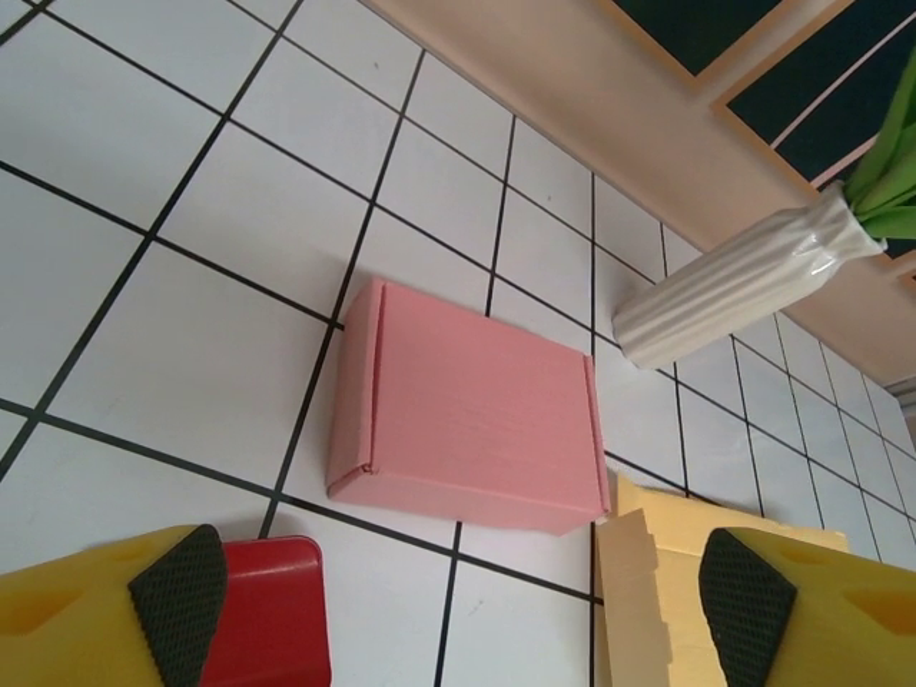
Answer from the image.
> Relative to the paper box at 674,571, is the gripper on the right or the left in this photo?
left
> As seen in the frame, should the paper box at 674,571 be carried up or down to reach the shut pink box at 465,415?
up
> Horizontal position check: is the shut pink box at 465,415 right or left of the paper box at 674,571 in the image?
left
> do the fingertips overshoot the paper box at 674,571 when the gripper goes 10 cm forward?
no
